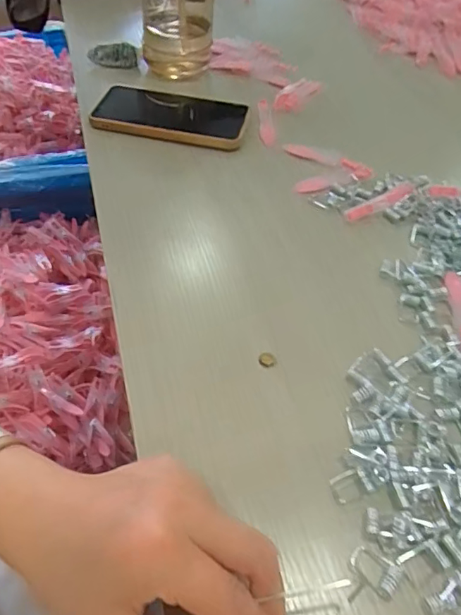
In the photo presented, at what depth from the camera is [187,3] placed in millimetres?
513

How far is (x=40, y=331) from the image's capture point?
0.753 metres

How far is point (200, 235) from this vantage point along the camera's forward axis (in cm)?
55.1

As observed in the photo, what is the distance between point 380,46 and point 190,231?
0.355 m

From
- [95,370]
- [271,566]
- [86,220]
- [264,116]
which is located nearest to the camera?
[271,566]

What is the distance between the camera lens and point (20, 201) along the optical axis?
3.137ft

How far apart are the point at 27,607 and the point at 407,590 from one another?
0.279m

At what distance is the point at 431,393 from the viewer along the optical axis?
33.3cm

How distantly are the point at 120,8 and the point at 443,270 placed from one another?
648mm

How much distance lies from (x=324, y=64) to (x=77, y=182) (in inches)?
20.98

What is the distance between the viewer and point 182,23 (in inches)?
21.20

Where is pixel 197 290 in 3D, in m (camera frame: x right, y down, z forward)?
(-0.042, -0.022, 0.607)

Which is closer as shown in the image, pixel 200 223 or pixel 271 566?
pixel 271 566

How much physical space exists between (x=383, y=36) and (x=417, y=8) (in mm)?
80

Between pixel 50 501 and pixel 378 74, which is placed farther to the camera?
pixel 378 74

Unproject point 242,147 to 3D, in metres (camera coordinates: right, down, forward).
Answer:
(0.011, -0.153, 0.477)

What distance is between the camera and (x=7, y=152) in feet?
3.342

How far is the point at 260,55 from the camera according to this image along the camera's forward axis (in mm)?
588

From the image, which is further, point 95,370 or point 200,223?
point 95,370

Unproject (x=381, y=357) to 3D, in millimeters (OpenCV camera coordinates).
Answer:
(99, 32, 348)

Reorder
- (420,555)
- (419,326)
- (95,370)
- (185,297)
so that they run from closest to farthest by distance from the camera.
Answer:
(420,555)
(419,326)
(185,297)
(95,370)

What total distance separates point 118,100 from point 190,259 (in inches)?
7.49

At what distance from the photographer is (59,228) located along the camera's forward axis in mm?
902
